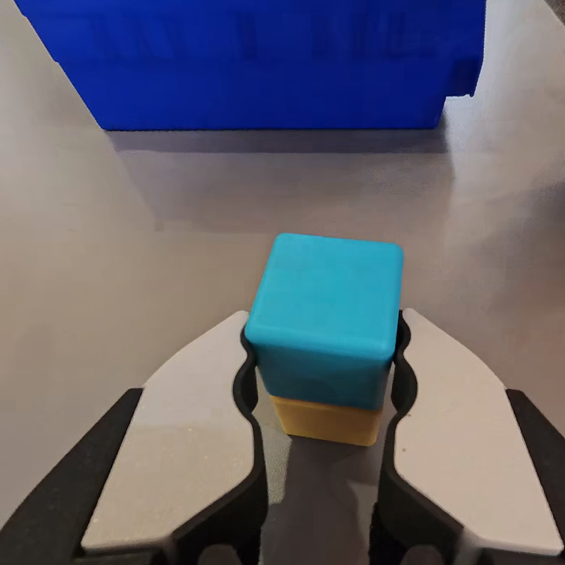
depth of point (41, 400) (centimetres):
19.8
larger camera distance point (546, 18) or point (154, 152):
point (546, 18)
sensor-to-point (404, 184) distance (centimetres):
27.1
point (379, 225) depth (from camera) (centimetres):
24.9
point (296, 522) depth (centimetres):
14.4
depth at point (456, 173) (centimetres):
27.3
